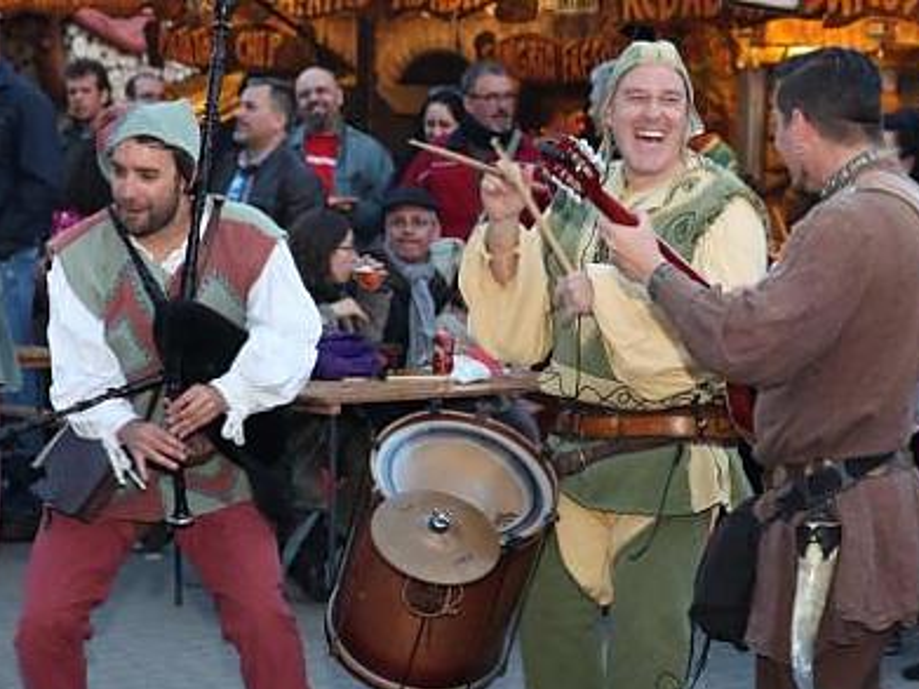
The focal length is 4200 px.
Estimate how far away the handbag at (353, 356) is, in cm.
1481.3
